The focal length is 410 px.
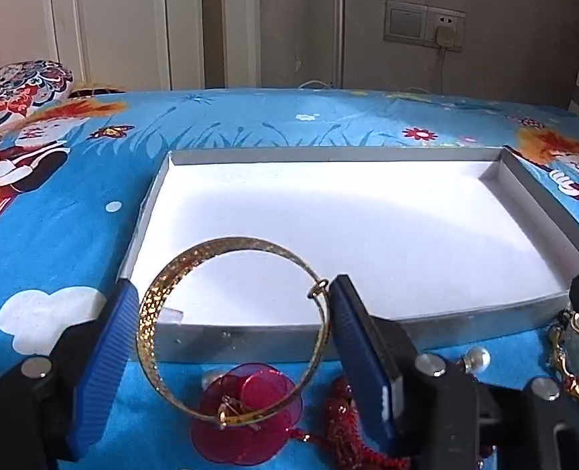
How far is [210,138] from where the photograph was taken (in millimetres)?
404

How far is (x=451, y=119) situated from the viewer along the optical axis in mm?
476

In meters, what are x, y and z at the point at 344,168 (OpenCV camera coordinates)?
(0.045, -0.053, 0.327)

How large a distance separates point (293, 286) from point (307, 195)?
89 millimetres

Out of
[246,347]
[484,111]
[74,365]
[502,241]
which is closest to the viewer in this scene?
[74,365]

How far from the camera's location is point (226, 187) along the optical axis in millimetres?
306

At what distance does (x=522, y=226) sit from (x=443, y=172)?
3.31 inches

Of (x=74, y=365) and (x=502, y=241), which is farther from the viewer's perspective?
(x=502, y=241)

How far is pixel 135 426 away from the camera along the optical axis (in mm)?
166

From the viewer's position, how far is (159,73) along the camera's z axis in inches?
33.99

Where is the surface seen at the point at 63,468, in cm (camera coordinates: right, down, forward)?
(-9.3, 10.8, 14.1)

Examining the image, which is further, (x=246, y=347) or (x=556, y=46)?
(x=556, y=46)

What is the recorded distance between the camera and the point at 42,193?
12.23 inches

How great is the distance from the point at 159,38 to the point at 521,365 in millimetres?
900

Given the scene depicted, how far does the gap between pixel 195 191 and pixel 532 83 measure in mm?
850

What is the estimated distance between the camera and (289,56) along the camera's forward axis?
33.31 inches

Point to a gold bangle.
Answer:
[235, 334]

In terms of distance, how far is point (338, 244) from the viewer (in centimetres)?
27.4
